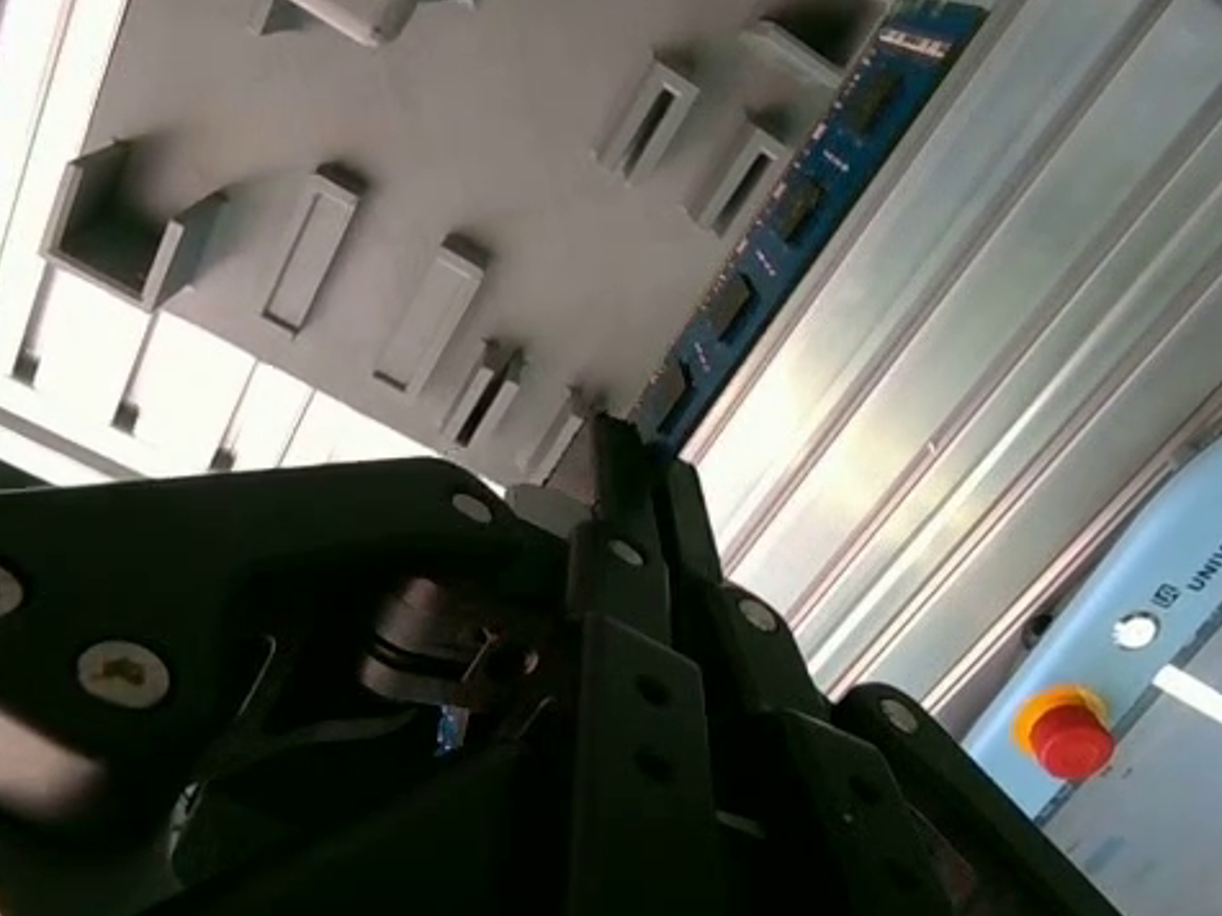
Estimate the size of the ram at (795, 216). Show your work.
Real size ≈ 7.4 cm
Edges: (646, 427), (946, 3)
Size in the image = sqrt((946 - 646)^2 + (427 - 3)^2) = 519 px
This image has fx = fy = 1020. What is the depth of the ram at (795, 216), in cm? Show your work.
Distance from the camera = focal length * real size / size in the image = 1020 * 7.4 / 519 = 14.5 cm
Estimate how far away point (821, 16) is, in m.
0.30
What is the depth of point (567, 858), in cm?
7.5
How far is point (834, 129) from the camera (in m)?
0.15
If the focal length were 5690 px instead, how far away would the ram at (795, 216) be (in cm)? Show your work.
Distance from the camera = focal length * real size / size in the image = 5690 * 7.4 / 519 = 81.1 cm
